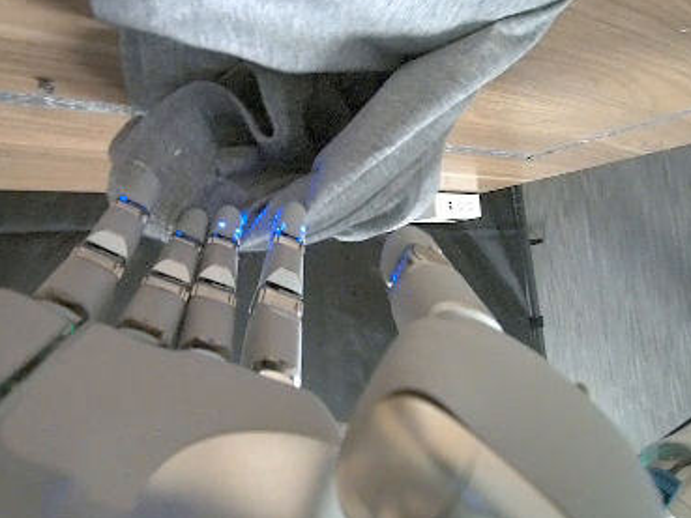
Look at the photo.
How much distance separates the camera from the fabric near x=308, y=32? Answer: 19 cm
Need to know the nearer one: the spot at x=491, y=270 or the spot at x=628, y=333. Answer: the spot at x=491, y=270
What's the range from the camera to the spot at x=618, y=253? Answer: 191 cm
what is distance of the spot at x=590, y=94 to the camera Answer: 45 cm
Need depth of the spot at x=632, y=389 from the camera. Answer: 187 cm
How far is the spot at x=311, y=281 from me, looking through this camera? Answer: 72 cm
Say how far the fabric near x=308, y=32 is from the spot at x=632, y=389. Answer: 205 cm
